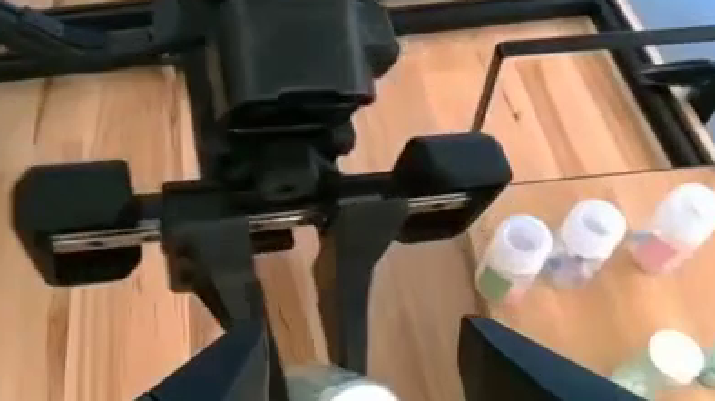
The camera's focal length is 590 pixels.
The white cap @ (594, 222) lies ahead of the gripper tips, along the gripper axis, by 22.9 cm.
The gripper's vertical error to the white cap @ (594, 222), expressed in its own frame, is 5.6 cm down.
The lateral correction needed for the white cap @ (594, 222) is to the right.
